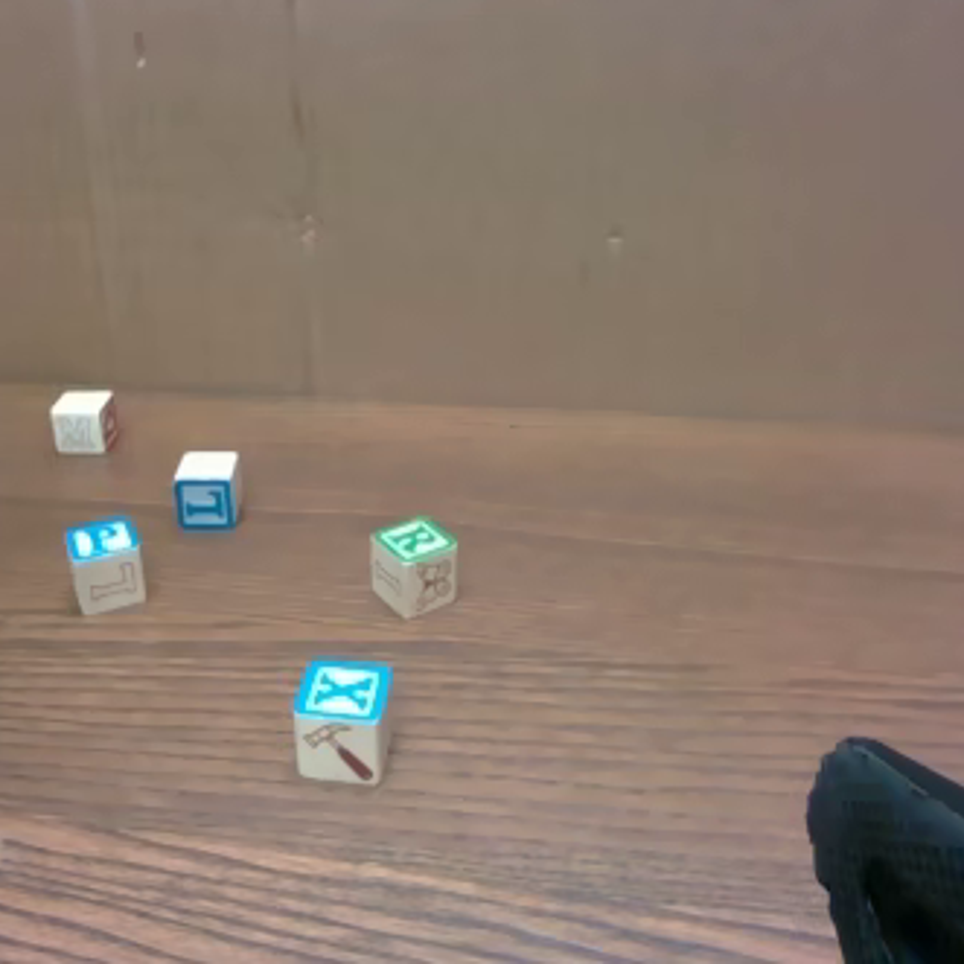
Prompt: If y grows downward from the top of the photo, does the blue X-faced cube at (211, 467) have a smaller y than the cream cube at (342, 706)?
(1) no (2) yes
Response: 2

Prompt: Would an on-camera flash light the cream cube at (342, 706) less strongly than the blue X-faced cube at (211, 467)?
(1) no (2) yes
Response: 1

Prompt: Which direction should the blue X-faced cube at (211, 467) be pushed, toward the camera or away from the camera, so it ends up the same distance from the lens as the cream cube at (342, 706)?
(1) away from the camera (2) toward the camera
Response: 2

